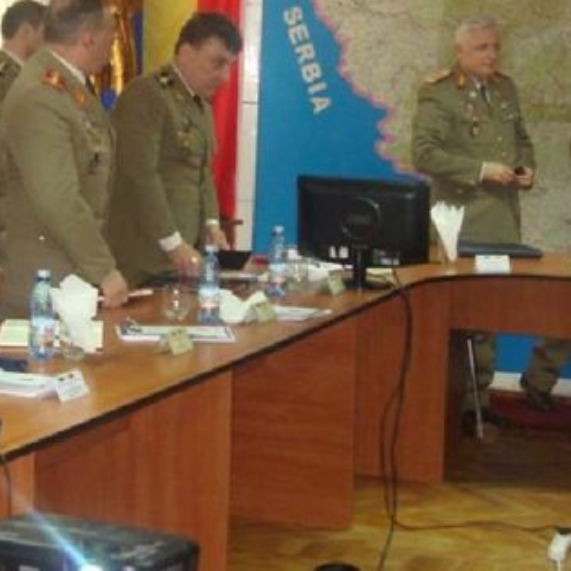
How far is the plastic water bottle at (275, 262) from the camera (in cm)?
517.6
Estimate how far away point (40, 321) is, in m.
3.71
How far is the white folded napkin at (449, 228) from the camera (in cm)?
596.9
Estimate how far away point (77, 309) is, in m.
3.77
